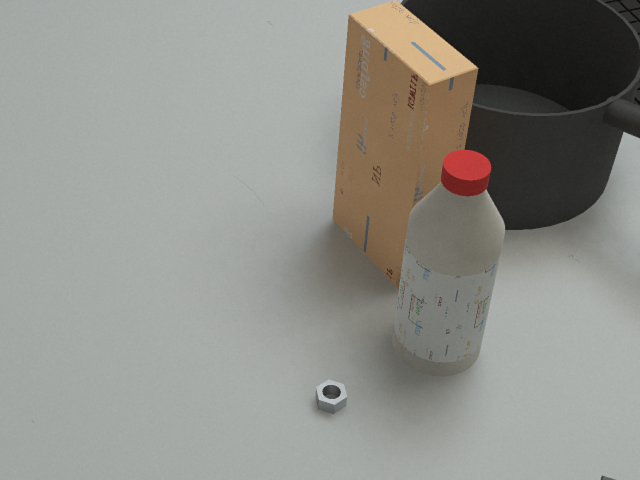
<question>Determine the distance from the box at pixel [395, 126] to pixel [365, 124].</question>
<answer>I'd say 4.0 cm.</answer>
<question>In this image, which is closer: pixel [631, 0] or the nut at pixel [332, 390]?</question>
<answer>It's the nut at pixel [332, 390].</answer>
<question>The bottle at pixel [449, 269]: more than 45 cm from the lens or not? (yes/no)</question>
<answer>Yes</answer>
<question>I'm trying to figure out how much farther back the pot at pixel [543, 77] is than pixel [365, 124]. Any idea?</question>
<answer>It's 21.4 cm deeper.</answer>
